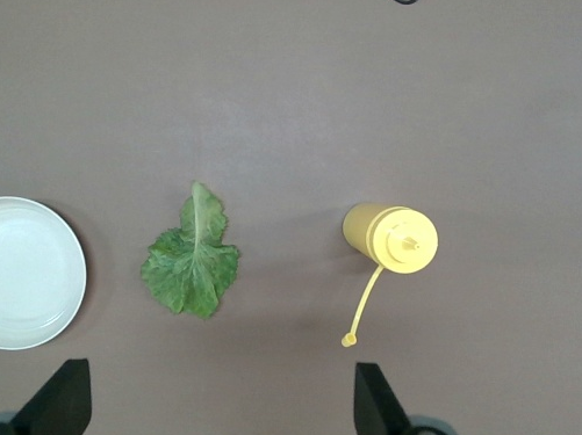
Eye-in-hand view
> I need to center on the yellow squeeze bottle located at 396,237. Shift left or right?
Right
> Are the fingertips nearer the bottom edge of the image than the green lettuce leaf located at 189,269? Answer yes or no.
Yes
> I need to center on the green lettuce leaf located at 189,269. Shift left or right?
Left
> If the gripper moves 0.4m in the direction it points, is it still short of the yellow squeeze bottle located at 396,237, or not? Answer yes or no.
No
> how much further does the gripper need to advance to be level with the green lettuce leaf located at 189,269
16in
